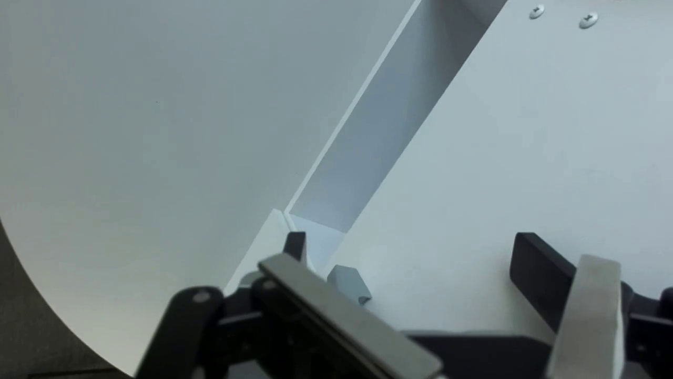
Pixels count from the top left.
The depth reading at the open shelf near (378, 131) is 371mm.
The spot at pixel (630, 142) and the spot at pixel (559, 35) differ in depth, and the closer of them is the spot at pixel (630, 142).
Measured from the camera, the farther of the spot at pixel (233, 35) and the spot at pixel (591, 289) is the spot at pixel (233, 35).
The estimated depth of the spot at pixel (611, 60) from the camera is 172mm.
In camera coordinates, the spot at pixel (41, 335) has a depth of 1439mm.
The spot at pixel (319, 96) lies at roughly 406mm from the camera.
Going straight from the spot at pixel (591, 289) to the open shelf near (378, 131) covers 278mm.
